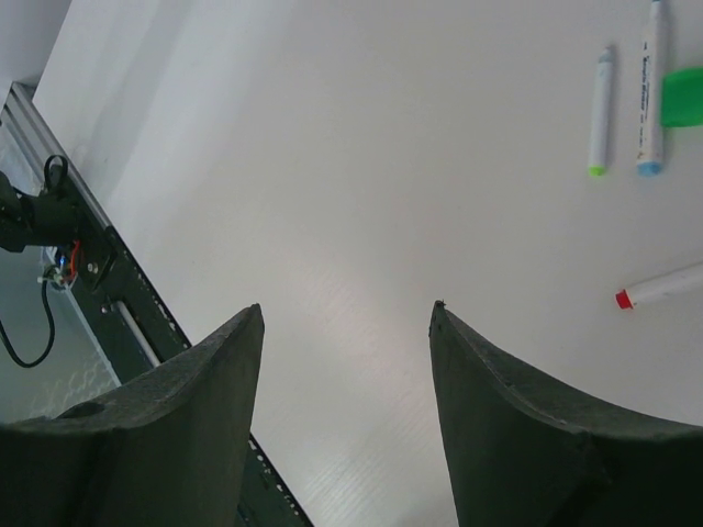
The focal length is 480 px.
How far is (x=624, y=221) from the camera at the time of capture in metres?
0.296

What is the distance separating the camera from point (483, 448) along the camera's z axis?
0.090 m

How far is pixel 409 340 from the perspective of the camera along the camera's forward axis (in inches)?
14.68

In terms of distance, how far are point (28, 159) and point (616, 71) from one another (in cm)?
77.8

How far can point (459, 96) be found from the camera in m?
0.356

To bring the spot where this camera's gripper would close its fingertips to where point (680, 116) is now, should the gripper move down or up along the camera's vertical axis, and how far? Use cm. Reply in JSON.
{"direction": "up", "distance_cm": 10.2}

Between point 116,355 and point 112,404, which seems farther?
point 116,355

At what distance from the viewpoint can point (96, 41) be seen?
63.0cm

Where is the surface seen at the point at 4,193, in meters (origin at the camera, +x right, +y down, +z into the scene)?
(-0.393, -0.079, 0.530)

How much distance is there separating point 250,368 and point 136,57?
582 millimetres

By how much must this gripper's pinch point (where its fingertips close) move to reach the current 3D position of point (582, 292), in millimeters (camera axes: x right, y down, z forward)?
(152, 2, 158)

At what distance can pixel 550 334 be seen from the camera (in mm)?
317

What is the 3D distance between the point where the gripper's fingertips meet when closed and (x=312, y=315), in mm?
278

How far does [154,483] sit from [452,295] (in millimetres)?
308

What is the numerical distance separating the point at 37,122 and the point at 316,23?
0.516m

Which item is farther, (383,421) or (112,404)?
(383,421)

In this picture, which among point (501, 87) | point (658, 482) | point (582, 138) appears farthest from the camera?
point (501, 87)

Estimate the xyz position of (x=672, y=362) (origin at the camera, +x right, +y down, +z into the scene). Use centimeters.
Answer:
(19.2, 5.9, 28.1)

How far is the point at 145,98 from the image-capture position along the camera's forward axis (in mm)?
567

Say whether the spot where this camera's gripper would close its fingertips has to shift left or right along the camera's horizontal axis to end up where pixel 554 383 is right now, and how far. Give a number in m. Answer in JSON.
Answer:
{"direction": "right", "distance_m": 0.040}

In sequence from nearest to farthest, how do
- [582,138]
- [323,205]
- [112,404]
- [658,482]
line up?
[658,482] → [112,404] → [582,138] → [323,205]

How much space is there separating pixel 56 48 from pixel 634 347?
811mm

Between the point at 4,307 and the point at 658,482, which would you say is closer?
the point at 658,482

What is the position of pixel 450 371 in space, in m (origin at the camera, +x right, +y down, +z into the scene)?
(0.025, 0.027, 0.119)

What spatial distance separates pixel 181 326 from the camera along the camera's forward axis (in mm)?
519

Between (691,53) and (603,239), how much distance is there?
12.0 centimetres

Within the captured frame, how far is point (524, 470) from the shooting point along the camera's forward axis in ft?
0.228
